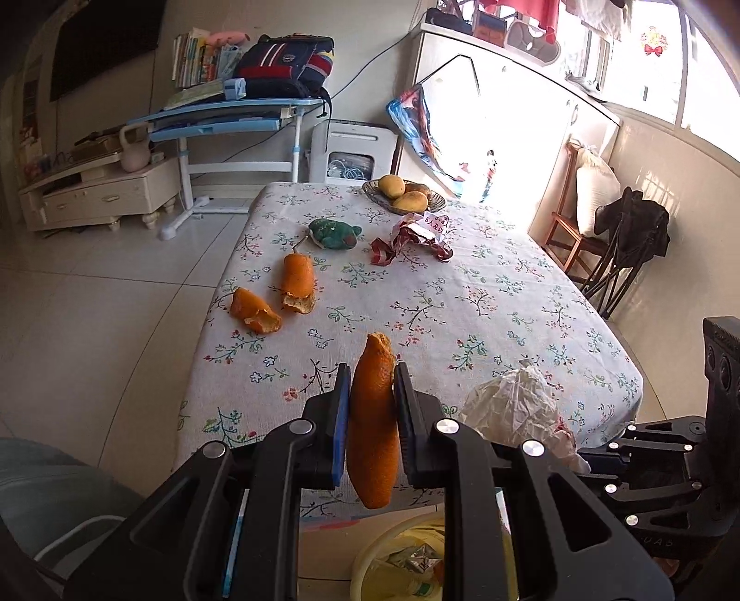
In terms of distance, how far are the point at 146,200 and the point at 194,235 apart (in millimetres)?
326

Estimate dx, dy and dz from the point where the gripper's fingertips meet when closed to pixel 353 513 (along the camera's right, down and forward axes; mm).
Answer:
(-10, 112, 26)

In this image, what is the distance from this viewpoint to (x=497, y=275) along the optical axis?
35.7 centimetres

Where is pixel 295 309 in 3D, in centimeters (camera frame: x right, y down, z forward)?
(-6.2, 0.8, 23.5)

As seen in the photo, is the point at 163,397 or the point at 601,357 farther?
the point at 163,397

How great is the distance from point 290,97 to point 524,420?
1.029 meters

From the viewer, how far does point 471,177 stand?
113.2cm

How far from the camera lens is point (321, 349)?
0.225 meters

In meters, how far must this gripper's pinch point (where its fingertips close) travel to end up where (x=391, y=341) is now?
0.113

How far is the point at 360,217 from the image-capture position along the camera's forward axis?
0.419 meters

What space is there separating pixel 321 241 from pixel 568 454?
1.013 feet

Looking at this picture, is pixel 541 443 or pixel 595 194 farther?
pixel 595 194

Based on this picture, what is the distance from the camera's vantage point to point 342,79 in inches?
41.02

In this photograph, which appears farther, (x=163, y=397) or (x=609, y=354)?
(x=163, y=397)

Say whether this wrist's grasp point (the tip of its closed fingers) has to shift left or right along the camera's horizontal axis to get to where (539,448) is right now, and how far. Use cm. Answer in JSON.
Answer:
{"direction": "right", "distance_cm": 4.7}

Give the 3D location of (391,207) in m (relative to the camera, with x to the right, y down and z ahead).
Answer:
(0.037, -0.150, 0.442)

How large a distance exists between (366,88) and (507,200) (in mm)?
876

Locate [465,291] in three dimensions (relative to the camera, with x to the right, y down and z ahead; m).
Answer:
(0.111, -0.010, 0.316)

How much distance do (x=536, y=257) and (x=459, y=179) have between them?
849 millimetres

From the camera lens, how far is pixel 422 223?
35.5cm

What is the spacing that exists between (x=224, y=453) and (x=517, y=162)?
145.1 cm

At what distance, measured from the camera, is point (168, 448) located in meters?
0.458

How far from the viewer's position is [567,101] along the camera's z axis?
2.811 feet

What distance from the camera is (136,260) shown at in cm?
90.3

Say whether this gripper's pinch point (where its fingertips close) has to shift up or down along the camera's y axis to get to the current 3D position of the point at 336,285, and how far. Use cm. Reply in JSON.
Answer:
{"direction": "up", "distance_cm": 5.0}

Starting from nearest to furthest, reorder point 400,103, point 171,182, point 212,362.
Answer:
point 212,362 → point 400,103 → point 171,182

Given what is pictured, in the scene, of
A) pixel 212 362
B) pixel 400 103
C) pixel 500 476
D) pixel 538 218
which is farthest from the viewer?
pixel 538 218
